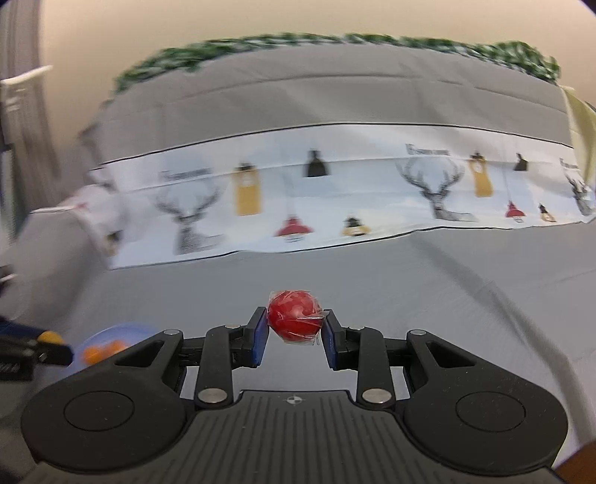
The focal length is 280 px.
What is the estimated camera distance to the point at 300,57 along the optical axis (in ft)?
1.87

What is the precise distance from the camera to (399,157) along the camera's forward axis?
0.62m

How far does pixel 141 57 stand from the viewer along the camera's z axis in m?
0.63

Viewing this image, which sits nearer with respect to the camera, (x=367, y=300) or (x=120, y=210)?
(x=367, y=300)

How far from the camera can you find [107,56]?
0.61 m

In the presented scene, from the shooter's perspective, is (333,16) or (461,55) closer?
(461,55)

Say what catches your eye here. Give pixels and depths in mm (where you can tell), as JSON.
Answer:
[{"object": "gray bed cover", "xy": [447, 298], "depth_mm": 402}, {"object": "red fruit", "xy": [295, 317], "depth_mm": 130}, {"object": "blue plate", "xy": [112, 332], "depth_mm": 369}, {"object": "yellow-brown fruit", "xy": [50, 337]}]

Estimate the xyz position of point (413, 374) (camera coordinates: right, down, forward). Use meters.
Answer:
(0.036, 0.038, 0.075)

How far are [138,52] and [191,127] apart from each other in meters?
0.42

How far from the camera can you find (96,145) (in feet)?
1.96

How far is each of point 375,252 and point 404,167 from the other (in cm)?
25.3

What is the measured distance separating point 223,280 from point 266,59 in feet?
1.76

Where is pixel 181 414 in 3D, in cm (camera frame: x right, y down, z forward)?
(-2.4, 3.5, 4.8)

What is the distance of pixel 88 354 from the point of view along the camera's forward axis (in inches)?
12.39

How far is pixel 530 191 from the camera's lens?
0.60 m

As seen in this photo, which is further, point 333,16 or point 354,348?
point 333,16

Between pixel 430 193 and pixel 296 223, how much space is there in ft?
1.13

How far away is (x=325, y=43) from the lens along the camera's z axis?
59.6cm
